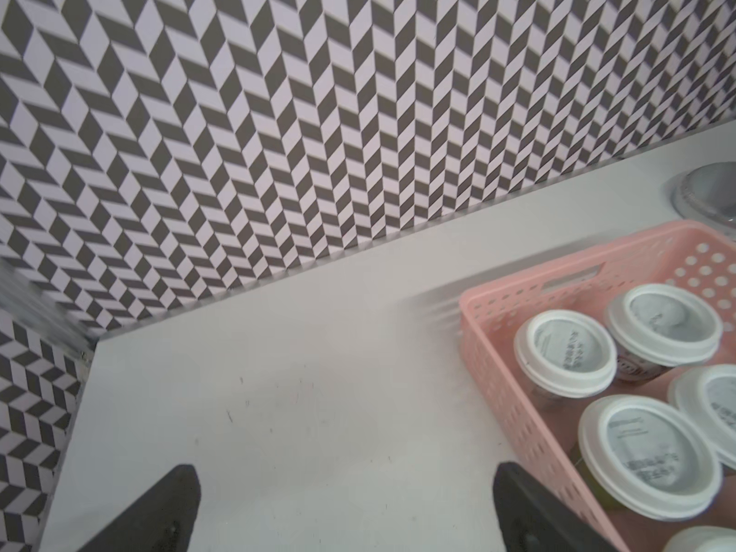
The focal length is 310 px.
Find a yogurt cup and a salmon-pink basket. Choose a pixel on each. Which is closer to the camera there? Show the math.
Yogurt cup: at (664, 326), depth ≈ 26.4 cm
Salmon-pink basket: at (680, 254), depth ≈ 31.7 cm
Depths: 26.4 < 31.7
Closer: yogurt cup
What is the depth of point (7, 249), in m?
0.382
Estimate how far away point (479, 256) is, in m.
0.438
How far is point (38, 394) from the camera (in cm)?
40.6
